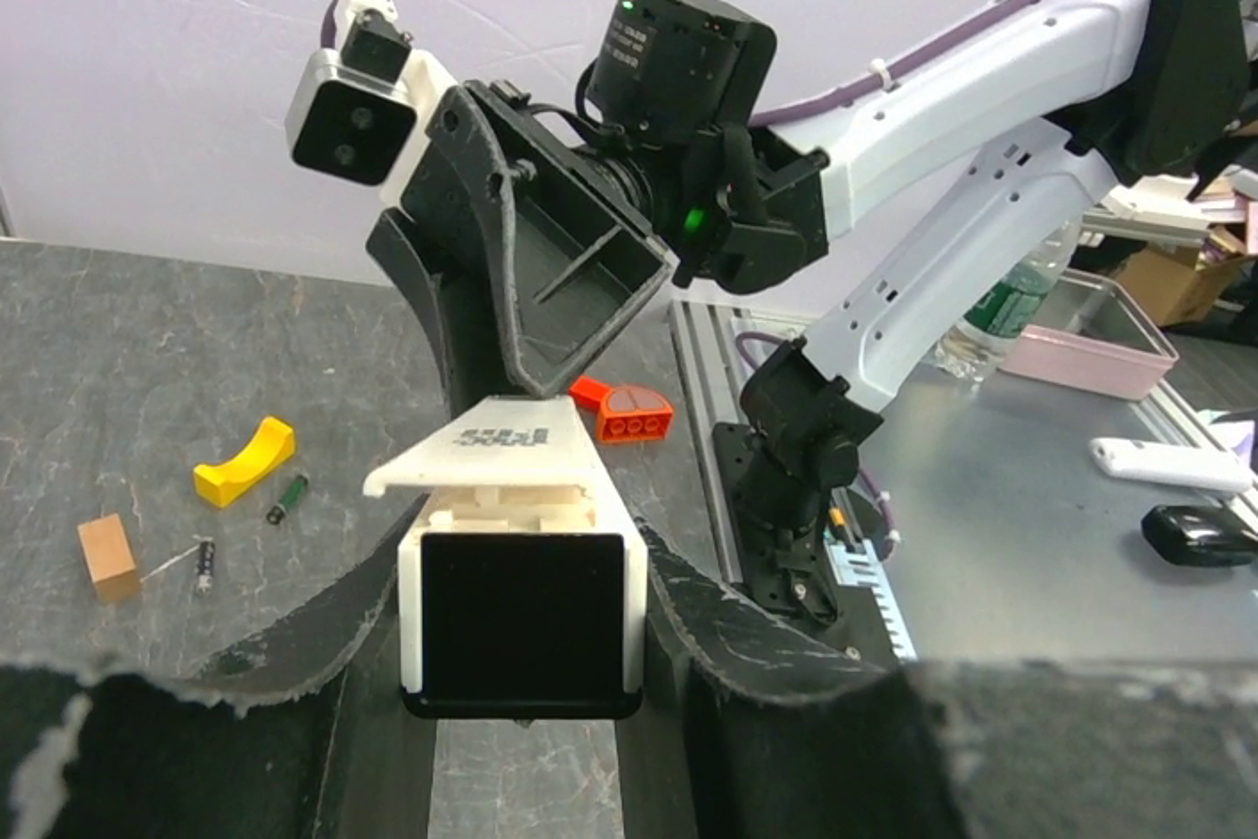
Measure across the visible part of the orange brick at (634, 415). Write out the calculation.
Real size ≈ 6.7 cm
Endpoints: (597, 415), (672, 415)
Size in pixels = 672 − 597 = 75 px
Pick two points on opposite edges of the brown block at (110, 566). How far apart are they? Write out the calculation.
Real size ≈ 5.6 cm
Endpoints: (95, 519), (122, 600)
Size in pixels = √((122 − 95)² + (600 − 519)²) = 85 px
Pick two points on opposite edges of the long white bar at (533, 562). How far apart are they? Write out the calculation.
Real size ≈ 3.0 cm
Endpoints: (398, 587), (642, 543)
Size in pixels = √((642 − 398)² + (587 − 543)²) = 248 px
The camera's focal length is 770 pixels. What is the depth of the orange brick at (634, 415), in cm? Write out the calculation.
Depth = focal length × real size / size in pixels = 770 × 6.7 / 75 = 68.8 cm
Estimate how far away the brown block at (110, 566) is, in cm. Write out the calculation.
Depth = focal length × real size / size in pixels = 770 × 5.6 / 85 = 50.7 cm
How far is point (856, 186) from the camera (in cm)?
38.0
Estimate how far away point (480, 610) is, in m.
0.092
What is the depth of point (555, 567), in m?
0.091
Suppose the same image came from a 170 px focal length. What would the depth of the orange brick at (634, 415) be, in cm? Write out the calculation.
Depth = focal length × real size / size in pixels = 170 × 6.7 / 75 = 15.2 cm
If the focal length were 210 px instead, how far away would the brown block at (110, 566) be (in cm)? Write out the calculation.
Depth = focal length × real size / size in pixels = 210 × 5.6 / 85 = 13.8 cm
